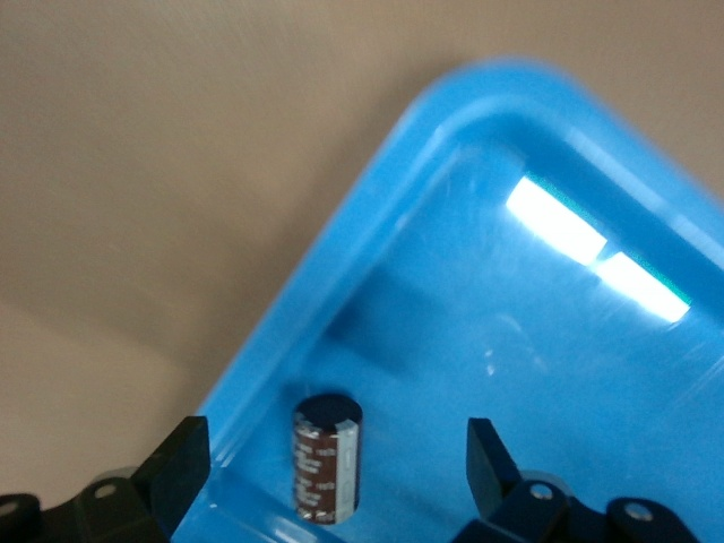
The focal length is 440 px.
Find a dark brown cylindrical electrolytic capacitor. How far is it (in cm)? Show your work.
Location: (328, 419)
Opposite edges: (294, 459), (359, 459)
Size in pixels = 359 − 294 = 65 px
Real size ≈ 2.5 cm
Distance from the camera = focal length × real size / size in pixels = 440 × 2.5 / 65 = 16.9 cm
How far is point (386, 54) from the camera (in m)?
0.158
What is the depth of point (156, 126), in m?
0.169
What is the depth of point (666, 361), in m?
0.182
